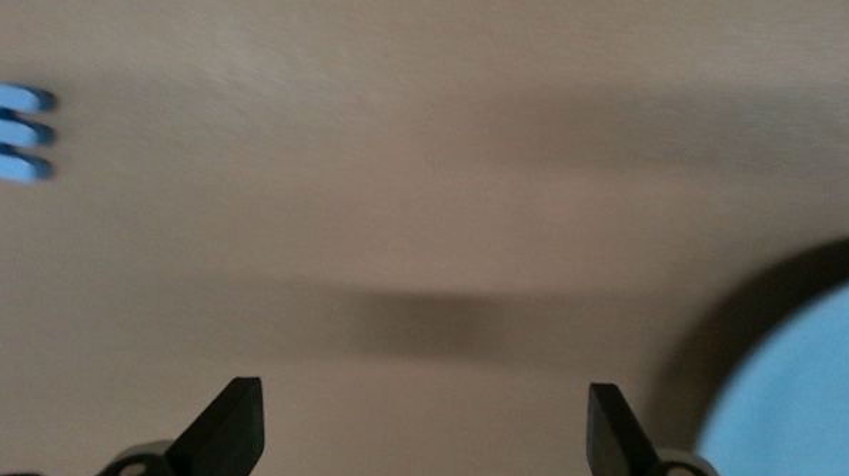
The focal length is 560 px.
<question>how far to the blue letter at pixel (20, 133) from the fingertips
Tell me briefly.</question>
<answer>Distance is 7.4 inches.</answer>
